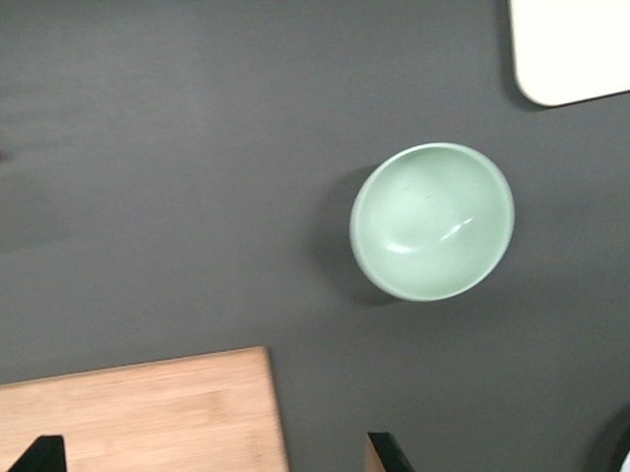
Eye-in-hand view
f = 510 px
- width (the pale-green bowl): 14 centimeters
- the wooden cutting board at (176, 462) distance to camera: 54 centimeters
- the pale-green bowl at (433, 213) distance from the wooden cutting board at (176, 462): 36 centimeters
